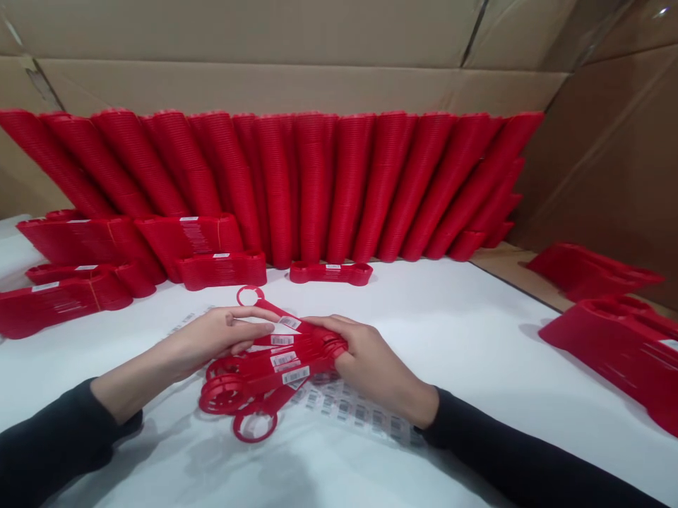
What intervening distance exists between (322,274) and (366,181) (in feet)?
0.755

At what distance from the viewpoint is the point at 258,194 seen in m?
0.360

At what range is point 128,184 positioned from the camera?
0.898 feet

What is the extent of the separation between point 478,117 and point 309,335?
468 mm

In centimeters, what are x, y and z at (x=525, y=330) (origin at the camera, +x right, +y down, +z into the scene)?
(25.8, 14.5, 38.3)

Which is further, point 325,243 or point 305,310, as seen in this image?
point 325,243

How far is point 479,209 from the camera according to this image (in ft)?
1.595

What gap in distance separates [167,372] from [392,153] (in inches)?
17.77

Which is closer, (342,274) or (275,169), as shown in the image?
(275,169)

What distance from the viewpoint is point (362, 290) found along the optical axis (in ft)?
1.386

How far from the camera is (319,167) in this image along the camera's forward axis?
0.349 metres

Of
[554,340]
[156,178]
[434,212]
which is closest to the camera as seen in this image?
[156,178]

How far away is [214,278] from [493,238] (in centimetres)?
63.5

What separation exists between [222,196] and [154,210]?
0.373ft

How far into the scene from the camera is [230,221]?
1.089 feet

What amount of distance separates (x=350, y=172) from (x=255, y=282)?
0.969 ft

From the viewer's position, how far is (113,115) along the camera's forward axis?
21.8 centimetres

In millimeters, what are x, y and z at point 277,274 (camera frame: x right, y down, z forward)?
(-125, 55, 439)

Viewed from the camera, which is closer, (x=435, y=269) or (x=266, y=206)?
(x=266, y=206)

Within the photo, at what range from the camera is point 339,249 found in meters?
0.473

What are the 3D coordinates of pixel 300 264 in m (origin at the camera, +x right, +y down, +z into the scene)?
(-0.072, 0.025, 0.400)

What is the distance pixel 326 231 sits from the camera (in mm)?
446

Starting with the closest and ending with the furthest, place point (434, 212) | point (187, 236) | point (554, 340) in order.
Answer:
point (187, 236), point (554, 340), point (434, 212)
